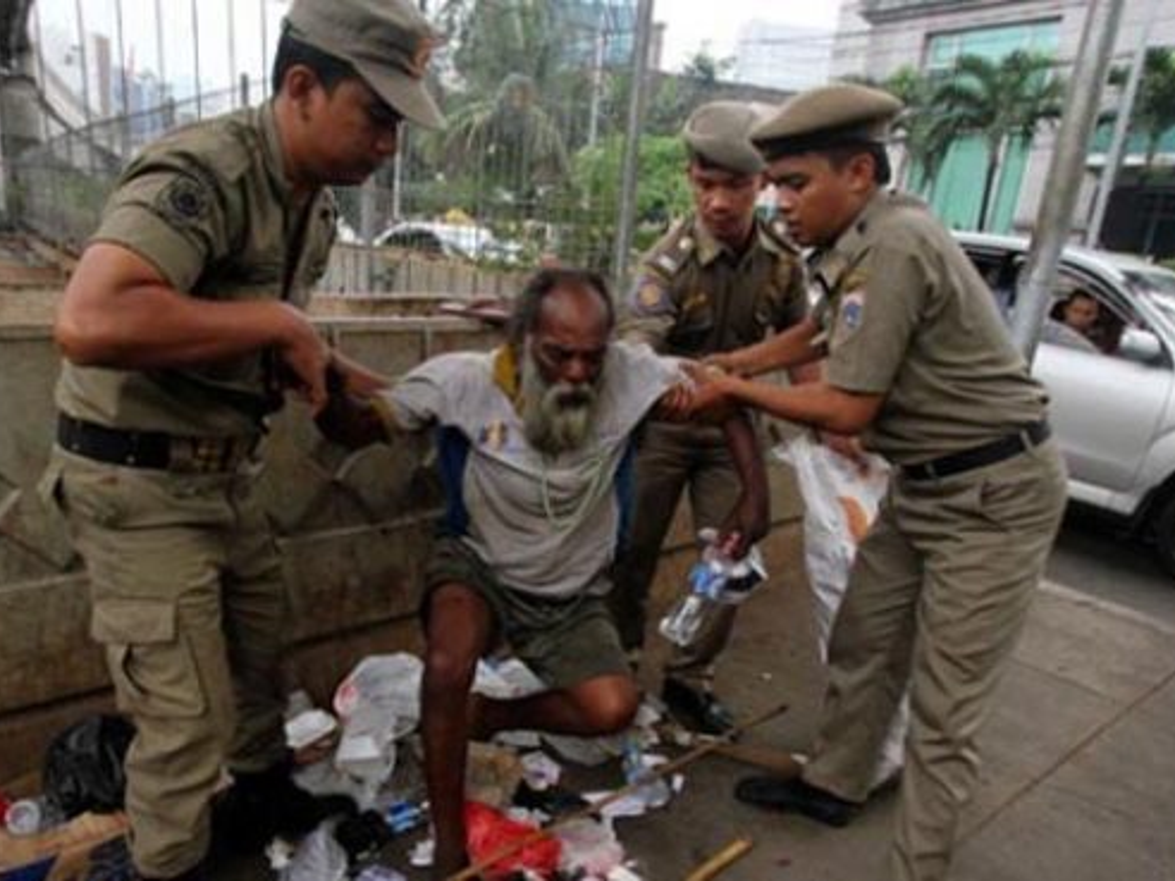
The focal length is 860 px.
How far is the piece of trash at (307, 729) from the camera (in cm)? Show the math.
Opposite edges: (286, 742), (335, 717)
Physical span ≈ 16.4 cm
Span in pixels = √((335 - 286)² + (742 - 717)²) = 55 px
Depth = focal length · physical span / span in pixels = 860 · 16.4 / 55 = 256.4 cm
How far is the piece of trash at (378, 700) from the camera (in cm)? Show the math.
Opposite edges: (334, 695), (420, 695)
Physical span ≈ 26.4 cm
Span in pixels = 420 - 334 = 86 px
Depth = focal length · physical span / span in pixels = 860 · 26.4 / 86 = 264.0 cm
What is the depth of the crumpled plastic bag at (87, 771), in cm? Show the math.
Opposite edges: (95, 713), (95, 813)
Physical span ≈ 23.6 cm
Span in pixels = 813 - 713 = 100 px
Depth = focal length · physical span / span in pixels = 860 · 23.6 / 100 = 203.0 cm
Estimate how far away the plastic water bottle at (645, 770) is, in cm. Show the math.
Opposite edges: (647, 746), (647, 810)
Physical span ≈ 18.4 cm
Span in pixels = 810 - 746 = 64 px
Depth = focal length · physical span / span in pixels = 860 · 18.4 / 64 = 247.2 cm
